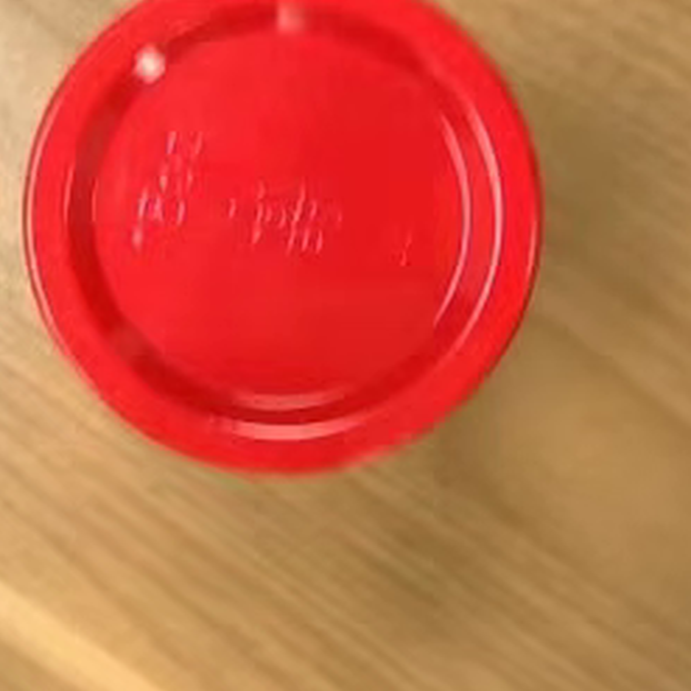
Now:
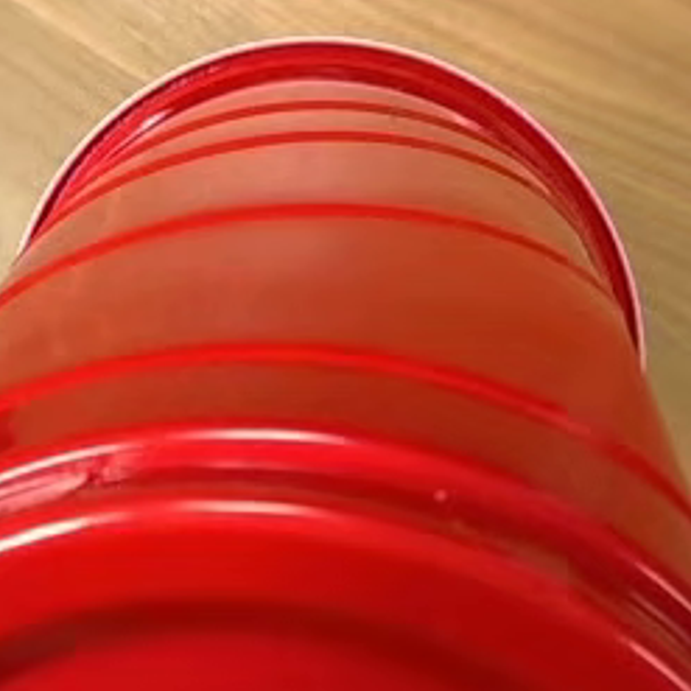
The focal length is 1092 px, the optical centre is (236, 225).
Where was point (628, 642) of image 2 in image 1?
on the gripper
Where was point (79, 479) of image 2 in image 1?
moved
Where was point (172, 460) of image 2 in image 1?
moved
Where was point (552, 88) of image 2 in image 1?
out of view
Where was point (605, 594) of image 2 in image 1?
on the gripper
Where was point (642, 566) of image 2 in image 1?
on the gripper
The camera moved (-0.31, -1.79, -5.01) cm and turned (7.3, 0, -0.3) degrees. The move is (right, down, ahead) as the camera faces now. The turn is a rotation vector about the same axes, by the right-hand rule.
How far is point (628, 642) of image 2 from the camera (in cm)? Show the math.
Same point in image 1: it moves with the camera, so can't triangulate
Depth ≈ 5.4 cm
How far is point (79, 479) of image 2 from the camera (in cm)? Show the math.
Same point in image 1: it moved, so can't triangulate
Depth ≈ 5.6 cm
